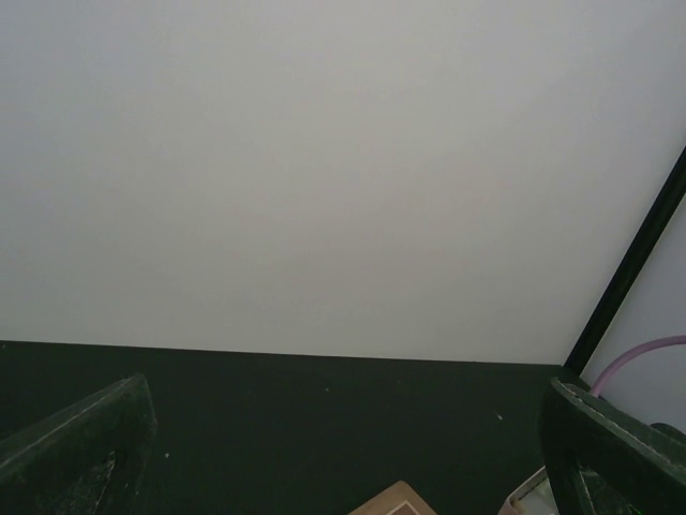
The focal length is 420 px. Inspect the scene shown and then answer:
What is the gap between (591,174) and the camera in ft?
2.477

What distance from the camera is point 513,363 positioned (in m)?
0.921

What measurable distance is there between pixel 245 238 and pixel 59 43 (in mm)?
314

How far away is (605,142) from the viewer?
731mm

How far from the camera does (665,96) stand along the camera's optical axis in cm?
72.2

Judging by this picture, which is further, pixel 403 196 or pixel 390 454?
pixel 403 196

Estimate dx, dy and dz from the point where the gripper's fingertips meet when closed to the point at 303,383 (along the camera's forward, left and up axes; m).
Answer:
(0.551, 0.063, -0.155)

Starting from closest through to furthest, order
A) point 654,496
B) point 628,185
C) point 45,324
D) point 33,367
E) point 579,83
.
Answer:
point 654,496
point 33,367
point 45,324
point 579,83
point 628,185

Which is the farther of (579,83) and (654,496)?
(579,83)

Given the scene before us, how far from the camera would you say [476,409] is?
70.2cm

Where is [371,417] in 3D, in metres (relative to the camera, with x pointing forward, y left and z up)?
(0.614, -0.039, -0.229)

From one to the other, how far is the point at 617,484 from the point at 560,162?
761 millimetres

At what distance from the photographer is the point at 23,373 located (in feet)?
1.720

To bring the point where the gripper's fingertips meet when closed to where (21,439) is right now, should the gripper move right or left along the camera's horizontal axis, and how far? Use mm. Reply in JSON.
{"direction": "left", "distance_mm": 50}

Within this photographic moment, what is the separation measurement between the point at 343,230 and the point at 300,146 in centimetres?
14.8

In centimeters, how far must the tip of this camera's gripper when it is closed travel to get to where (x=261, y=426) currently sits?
49.6

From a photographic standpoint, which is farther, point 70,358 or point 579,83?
point 579,83

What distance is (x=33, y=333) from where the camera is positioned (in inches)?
23.66

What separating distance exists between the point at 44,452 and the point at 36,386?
0.570 metres

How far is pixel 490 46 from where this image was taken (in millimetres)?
600

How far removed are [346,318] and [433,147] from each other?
0.319m

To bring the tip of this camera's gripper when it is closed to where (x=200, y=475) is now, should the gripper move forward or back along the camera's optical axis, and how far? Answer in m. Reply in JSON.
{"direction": "forward", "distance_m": 0.361}

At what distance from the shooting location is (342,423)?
0.590 metres

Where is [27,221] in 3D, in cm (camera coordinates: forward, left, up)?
(53.3, 40.6, 5.0)

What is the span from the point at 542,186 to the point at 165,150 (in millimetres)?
612

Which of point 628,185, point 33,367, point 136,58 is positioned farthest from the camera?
point 628,185

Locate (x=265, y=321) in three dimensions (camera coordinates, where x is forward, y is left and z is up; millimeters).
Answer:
(699, 131, -100)
